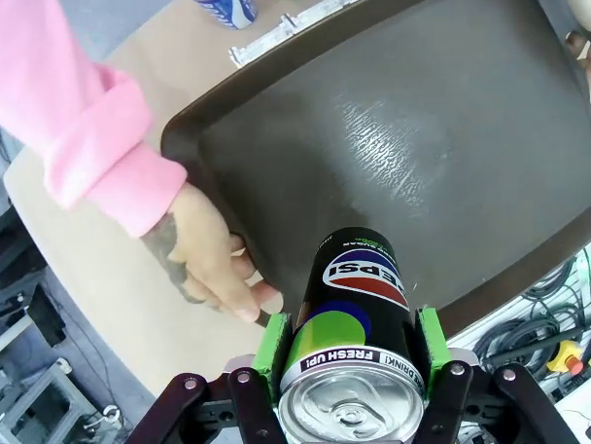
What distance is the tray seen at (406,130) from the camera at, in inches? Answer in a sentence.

From the lens, the tray seen at (406,130) is about 10.8 in away.

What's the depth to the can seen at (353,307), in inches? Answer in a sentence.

In this image, the depth of the can seen at (353,307) is roughly 4.9 in.

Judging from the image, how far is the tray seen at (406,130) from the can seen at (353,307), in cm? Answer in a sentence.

Measured in 3D, the distance from the tray seen at (406,130) to the can seen at (353,307) is 19.5 cm.

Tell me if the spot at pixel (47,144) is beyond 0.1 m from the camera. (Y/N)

Y

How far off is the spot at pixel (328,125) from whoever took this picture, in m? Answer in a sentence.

The camera sees the spot at pixel (328,125) at a depth of 0.276 m.

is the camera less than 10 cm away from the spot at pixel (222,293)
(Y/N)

N

